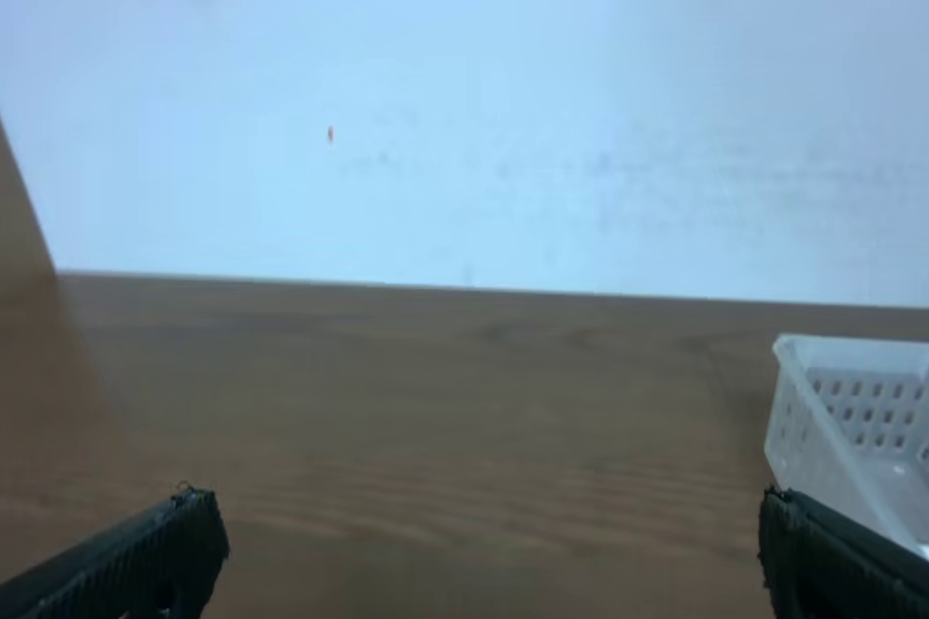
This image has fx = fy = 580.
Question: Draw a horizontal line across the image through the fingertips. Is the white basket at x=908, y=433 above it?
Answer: yes

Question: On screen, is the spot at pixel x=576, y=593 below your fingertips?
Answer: yes

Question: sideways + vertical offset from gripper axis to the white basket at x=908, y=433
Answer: 11.6 in to the right / 6.8 in down

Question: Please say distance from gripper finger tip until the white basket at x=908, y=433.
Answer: approx. 16.7 in

